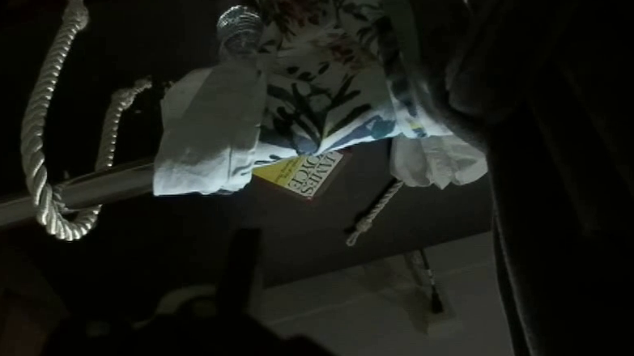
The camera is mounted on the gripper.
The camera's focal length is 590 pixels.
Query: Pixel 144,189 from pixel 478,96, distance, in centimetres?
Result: The distance is about 21.6 cm.
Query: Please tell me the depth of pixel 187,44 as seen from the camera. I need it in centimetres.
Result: It's 75.4 cm away.
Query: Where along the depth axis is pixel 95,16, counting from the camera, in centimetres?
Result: About 71.6 cm.
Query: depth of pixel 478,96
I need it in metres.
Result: 0.310 m or so.
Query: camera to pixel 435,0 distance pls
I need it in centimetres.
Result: About 40.6 cm.
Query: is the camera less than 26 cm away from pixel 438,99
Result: nope
